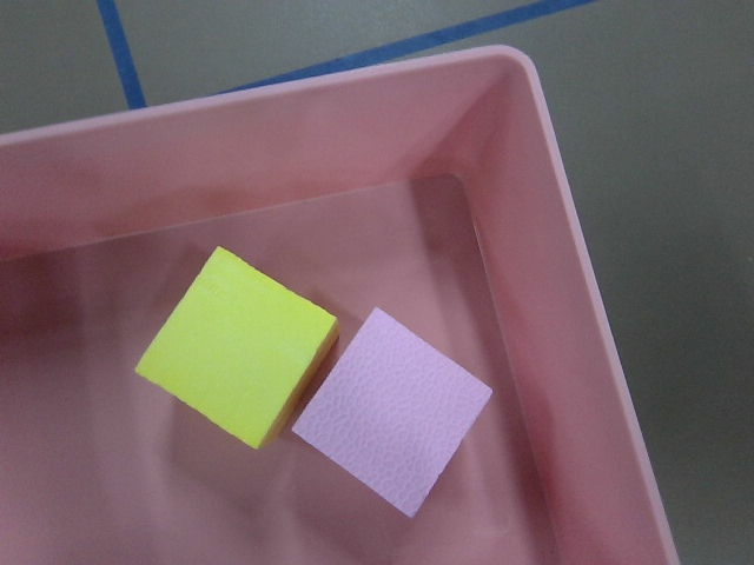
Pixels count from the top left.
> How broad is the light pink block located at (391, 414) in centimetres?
6.3 cm.
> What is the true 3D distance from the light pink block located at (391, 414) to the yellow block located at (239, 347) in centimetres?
7.5 cm.
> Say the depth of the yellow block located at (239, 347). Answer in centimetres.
24.8 cm.
